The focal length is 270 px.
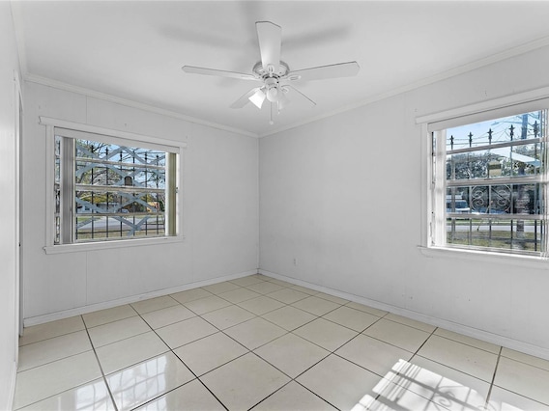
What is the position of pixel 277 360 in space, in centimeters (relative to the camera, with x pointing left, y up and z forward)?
(-3, -129, 225)

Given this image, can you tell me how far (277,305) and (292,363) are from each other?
4.16 feet

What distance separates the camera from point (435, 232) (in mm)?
2959

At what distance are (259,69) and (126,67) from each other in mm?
1379

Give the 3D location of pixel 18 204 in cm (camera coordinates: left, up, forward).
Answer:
(222, 1, 239)

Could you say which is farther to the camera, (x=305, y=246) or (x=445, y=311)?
(x=305, y=246)

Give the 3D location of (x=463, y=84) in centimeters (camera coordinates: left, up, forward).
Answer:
(-188, 121, 268)

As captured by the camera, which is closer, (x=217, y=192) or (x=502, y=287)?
(x=502, y=287)

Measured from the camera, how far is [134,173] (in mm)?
3724

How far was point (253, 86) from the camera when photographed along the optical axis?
3.17 m

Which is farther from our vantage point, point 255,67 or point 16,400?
point 255,67

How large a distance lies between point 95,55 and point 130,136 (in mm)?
1206

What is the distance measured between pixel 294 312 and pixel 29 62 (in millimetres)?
3745

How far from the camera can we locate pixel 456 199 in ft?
9.40

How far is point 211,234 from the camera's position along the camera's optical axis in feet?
14.5

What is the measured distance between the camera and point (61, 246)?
306 cm

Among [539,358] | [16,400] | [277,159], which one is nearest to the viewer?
[16,400]

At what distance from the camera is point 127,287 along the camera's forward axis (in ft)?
11.7

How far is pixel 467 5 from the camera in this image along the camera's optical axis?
6.16 ft

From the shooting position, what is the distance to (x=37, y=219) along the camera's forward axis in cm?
295

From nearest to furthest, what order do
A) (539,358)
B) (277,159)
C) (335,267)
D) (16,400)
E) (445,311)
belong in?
(16,400) → (539,358) → (445,311) → (335,267) → (277,159)

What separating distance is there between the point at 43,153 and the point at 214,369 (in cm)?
288

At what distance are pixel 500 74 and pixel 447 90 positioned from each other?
0.43 m
